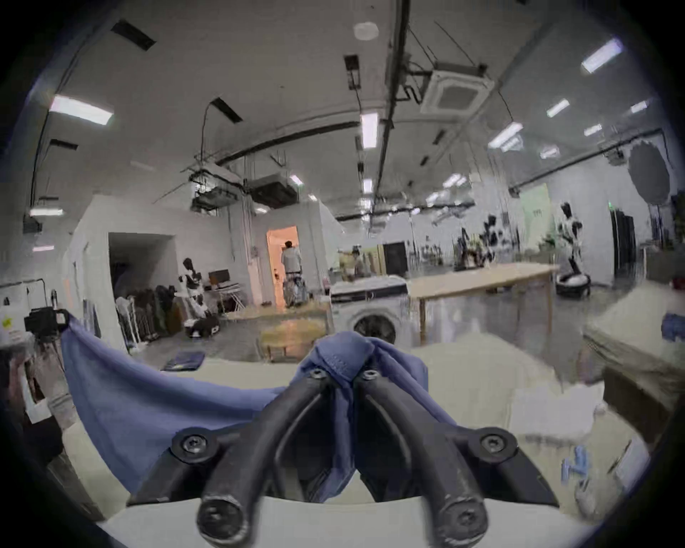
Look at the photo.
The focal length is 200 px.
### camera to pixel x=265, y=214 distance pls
roughly 6.56 metres

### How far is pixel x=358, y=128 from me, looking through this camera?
roughly 5.61 metres

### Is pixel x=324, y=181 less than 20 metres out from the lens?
yes

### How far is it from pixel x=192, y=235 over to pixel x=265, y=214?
roughly 2.67 metres

